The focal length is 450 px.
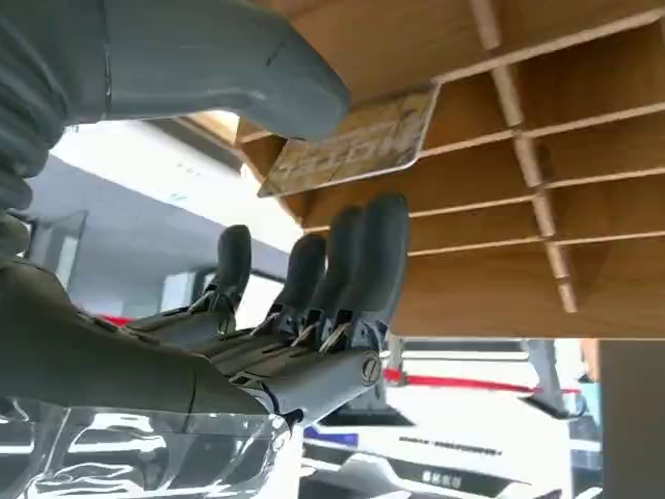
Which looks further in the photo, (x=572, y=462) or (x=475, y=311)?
(x=572, y=462)

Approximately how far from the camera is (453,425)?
7333mm

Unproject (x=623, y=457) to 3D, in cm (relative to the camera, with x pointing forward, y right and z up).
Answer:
(25.6, 16.9, -12.1)

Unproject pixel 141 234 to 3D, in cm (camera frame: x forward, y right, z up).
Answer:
(307.1, -129.9, 10.2)

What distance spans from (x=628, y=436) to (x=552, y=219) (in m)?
0.182

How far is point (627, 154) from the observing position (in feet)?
0.463

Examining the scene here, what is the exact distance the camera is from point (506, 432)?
6876mm

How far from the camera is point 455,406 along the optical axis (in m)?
7.402

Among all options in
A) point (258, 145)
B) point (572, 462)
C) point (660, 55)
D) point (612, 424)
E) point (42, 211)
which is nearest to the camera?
point (660, 55)

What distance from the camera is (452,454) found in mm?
7210

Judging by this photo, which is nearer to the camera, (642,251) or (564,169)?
(564,169)

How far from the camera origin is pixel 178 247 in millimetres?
3303

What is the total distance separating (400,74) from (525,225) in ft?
0.258

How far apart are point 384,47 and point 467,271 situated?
0.131 m

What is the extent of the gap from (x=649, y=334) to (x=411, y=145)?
0.142 metres

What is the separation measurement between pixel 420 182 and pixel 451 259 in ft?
0.252

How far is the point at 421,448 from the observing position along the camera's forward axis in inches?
294.77

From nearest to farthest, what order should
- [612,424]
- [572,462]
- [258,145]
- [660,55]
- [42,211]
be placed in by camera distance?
[660,55] < [258,145] < [612,424] < [42,211] < [572,462]

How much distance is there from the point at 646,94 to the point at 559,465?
25.323 ft

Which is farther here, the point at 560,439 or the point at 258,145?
the point at 560,439

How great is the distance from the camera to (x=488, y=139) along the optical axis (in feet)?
0.481

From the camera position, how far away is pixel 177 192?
0.365 m

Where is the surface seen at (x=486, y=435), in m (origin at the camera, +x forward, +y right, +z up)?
(7.023, 2.437, -2.934)
